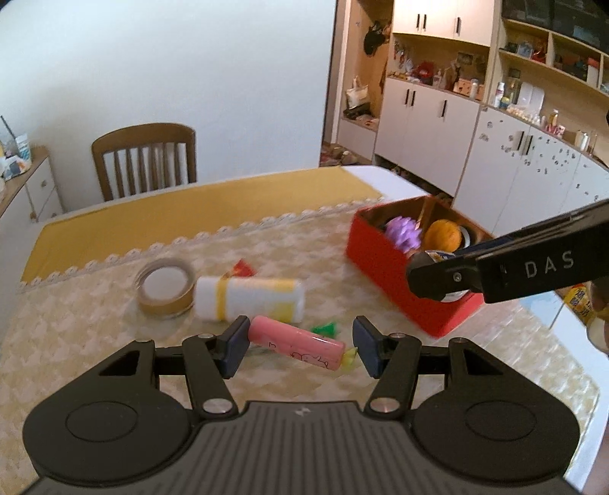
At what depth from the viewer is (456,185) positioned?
6.388 ft

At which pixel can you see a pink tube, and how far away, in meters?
(295, 347), 0.140 meters

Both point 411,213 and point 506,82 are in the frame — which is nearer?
point 411,213

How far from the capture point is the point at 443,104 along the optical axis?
5.880ft

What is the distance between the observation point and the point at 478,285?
0.338 ft

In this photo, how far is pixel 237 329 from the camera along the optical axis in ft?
0.413

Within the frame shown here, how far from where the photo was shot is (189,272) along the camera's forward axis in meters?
0.306

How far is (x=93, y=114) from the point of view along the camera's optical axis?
77.0 centimetres

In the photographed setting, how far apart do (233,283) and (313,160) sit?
50.71 inches

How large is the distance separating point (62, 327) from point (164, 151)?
88.3cm

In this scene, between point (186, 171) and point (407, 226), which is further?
point (186, 171)

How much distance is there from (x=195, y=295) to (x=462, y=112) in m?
2.207

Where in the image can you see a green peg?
(326, 329)

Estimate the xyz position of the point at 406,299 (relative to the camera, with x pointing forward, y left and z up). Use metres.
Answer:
(0.306, -0.119, -0.052)

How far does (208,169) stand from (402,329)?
1.125 m

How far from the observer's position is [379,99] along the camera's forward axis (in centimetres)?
262.0

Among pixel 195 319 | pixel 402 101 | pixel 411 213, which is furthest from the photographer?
pixel 402 101

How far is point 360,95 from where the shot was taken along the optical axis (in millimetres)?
2723

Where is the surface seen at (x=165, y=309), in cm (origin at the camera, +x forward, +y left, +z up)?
(27.1, 14.1, -5.8)
